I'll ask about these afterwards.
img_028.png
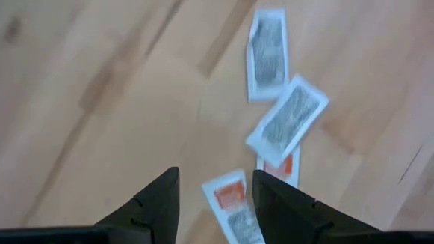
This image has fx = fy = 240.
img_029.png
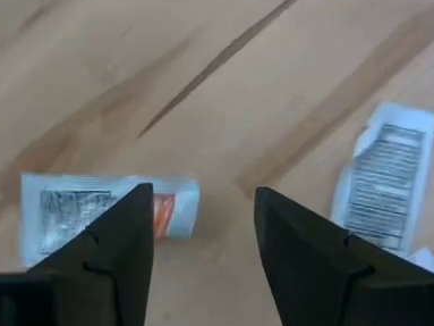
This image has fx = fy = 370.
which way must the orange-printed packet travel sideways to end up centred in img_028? Left
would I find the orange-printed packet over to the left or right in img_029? Left
